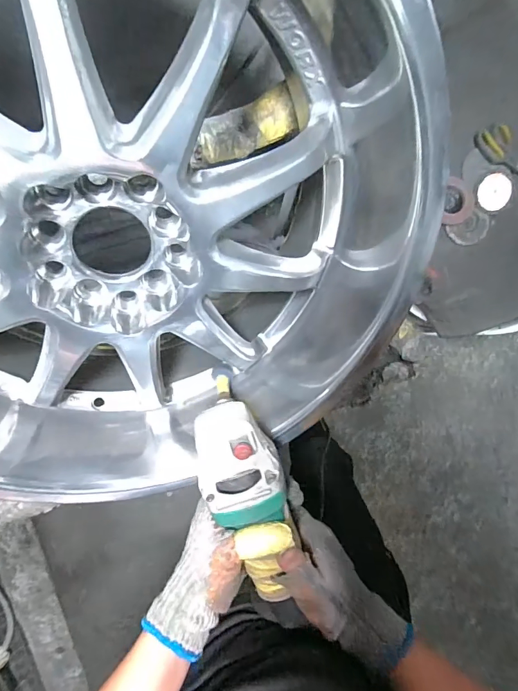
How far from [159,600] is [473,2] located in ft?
3.535

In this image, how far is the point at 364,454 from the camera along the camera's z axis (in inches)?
47.10

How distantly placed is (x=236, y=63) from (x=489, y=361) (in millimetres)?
1013

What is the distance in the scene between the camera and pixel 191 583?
1.144ft

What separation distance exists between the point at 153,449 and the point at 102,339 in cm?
16.2

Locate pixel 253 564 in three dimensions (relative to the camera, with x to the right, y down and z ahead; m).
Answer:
(-0.006, 0.205, 0.374)

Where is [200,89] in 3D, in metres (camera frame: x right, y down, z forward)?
(-0.039, -0.166, 0.268)

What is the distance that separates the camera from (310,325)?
1.456ft

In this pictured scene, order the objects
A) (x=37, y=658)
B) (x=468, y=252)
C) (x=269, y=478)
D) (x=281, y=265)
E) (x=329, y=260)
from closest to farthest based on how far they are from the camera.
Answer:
(x=269, y=478)
(x=281, y=265)
(x=329, y=260)
(x=468, y=252)
(x=37, y=658)

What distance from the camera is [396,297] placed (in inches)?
14.12

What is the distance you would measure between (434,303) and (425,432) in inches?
21.39

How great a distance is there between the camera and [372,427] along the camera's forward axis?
1.194m

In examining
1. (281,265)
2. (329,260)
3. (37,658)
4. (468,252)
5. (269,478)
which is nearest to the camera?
(269,478)

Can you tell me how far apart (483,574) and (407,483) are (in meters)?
0.348

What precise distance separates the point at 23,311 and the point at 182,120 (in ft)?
0.623

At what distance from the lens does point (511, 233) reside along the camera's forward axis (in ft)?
2.613

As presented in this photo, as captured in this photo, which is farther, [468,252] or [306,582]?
[468,252]

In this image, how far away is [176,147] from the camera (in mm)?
282

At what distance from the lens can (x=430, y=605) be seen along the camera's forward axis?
1.188 metres

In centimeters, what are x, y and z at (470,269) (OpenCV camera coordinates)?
(40.4, -14.5, 80.2)

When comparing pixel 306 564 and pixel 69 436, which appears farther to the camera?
pixel 69 436

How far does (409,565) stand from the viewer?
1200 mm

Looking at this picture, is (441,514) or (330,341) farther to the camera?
(441,514)
